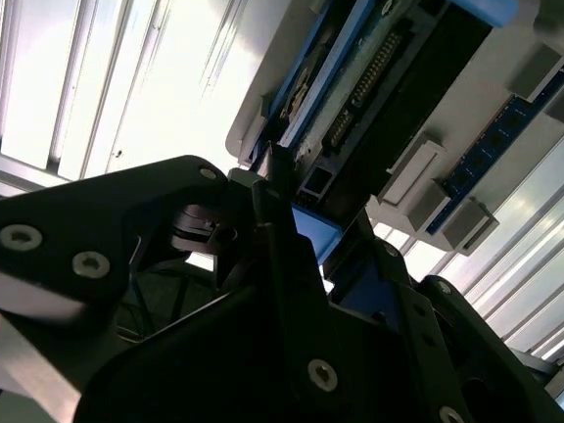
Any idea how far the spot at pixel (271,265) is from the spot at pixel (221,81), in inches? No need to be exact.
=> 8 in
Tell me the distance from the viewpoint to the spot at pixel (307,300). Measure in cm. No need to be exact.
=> Looks like 8 cm.
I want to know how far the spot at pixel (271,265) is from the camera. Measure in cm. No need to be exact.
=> 9 cm, roughly.
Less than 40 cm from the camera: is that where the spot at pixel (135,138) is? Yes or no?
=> yes
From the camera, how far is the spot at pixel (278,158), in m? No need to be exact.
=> Estimated at 0.14 m.
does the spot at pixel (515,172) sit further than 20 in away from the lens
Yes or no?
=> no
